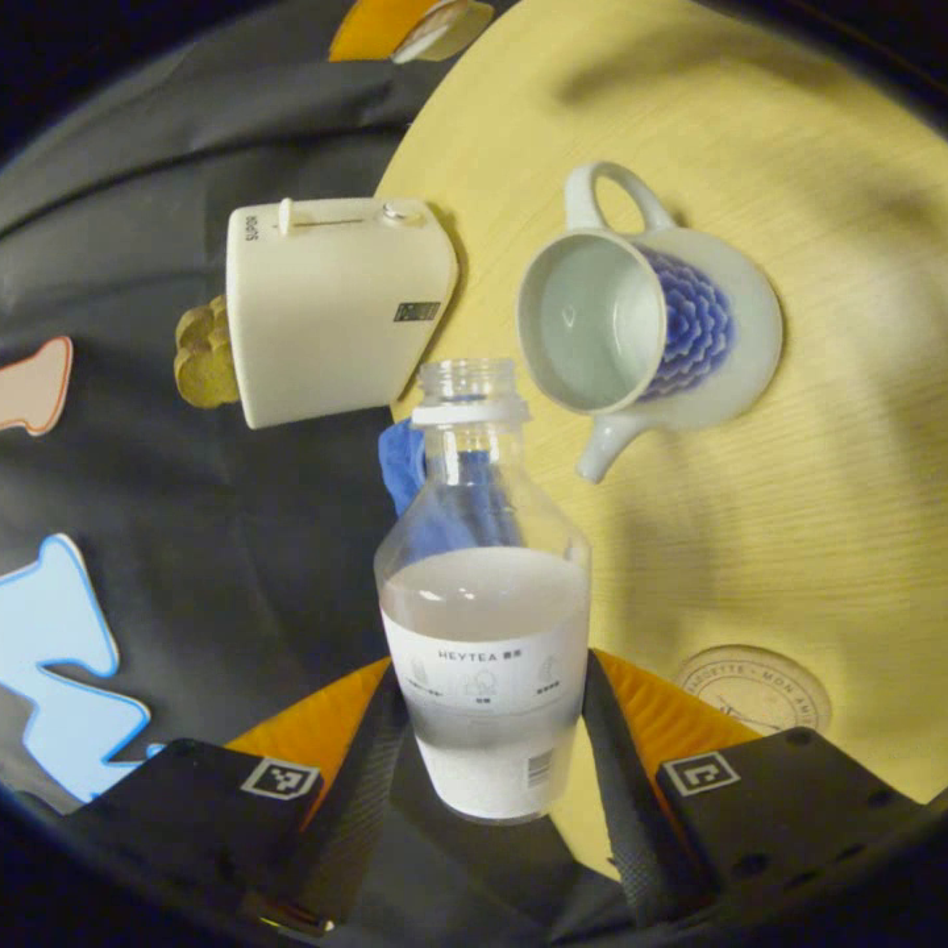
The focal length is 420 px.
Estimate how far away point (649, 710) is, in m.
0.092
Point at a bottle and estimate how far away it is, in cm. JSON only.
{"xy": [479, 564], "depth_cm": 9.7}
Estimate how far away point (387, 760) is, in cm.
8.8
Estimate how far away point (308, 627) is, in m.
0.369
